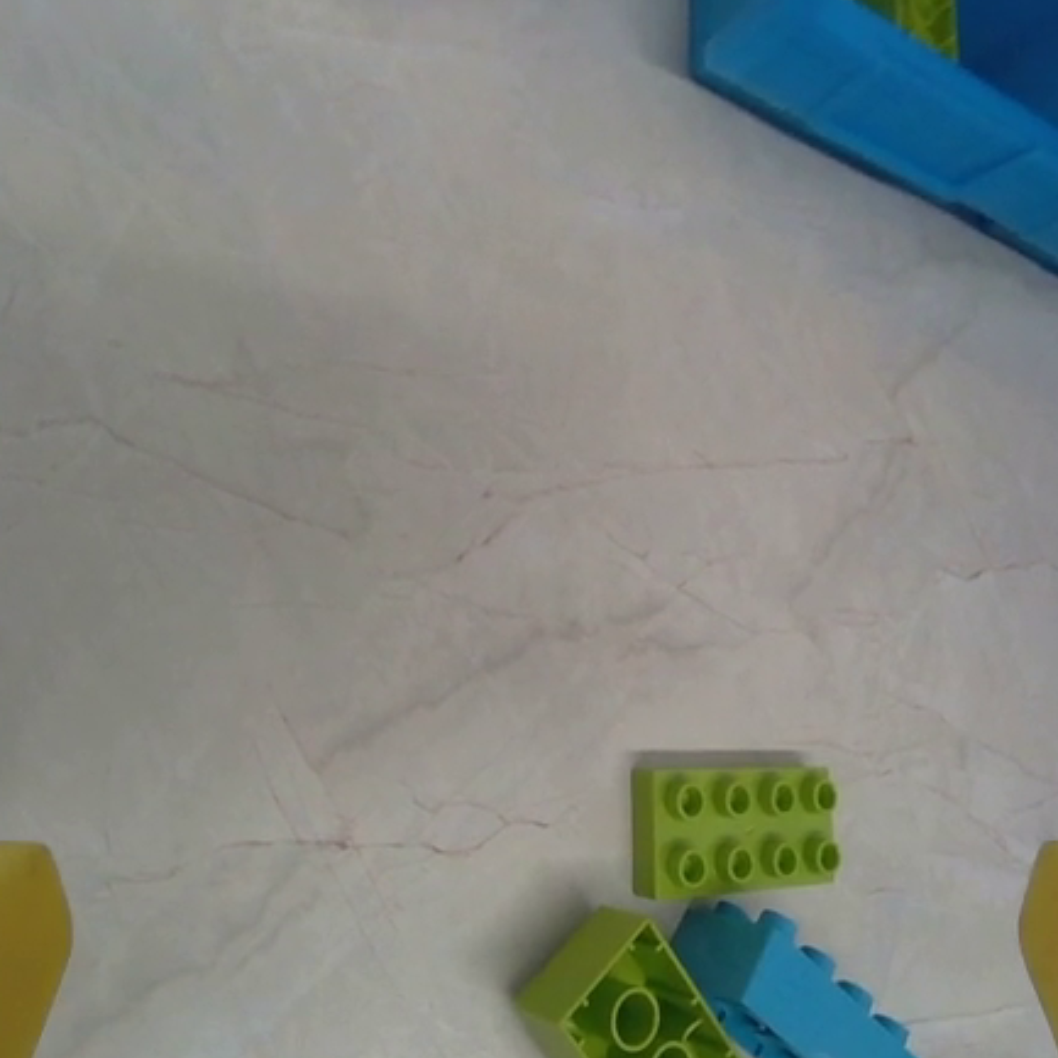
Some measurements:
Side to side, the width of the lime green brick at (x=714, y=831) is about 3.0 cm.
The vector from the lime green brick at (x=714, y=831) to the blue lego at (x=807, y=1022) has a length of 4.8 cm.
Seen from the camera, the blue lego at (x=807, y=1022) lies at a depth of 22.2 cm.
